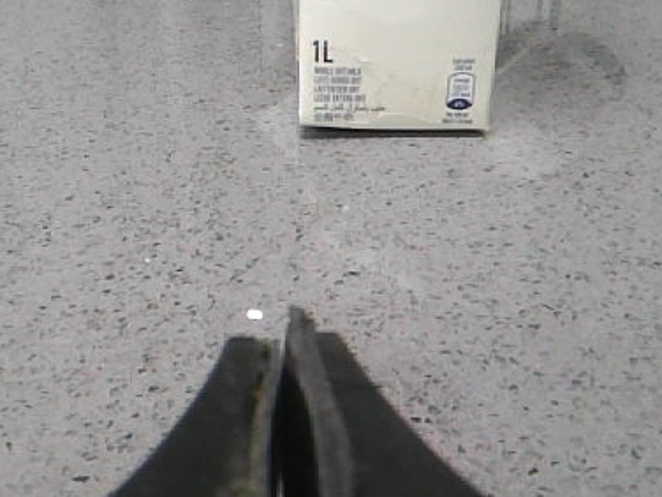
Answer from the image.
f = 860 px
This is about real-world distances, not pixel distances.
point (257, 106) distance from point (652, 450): 219 millimetres
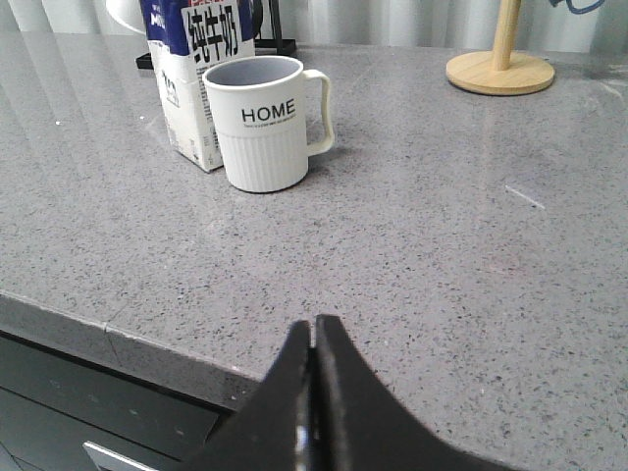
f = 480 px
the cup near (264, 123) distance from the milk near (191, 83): 82 millimetres
